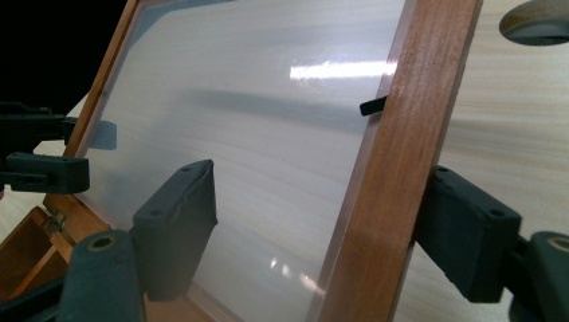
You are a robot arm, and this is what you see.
1. Tell me which of pixel (23, 258) and pixel (44, 266) is more distant from the lens.
Pixel (23, 258).
2. Which has the larger distance to the camera, pixel (85, 163) or pixel (101, 98)?
Pixel (101, 98).
3. Is it the case that pixel (19, 278) is closer to the camera than pixel (537, 200)?
No.
4. What's the range from the camera to pixel (475, 259)?
Roughly 6.5 cm.
5. How much is the distance from pixel (19, 278) to pixel (537, 200)?
Roughly 33.3 cm.
6. Measure how far pixel (85, 163) and pixel (23, 258) are from each other.
Roughly 10.5 cm.
7. How far does pixel (101, 98) sit from pixel (475, 259)?
Roughly 27.2 cm.
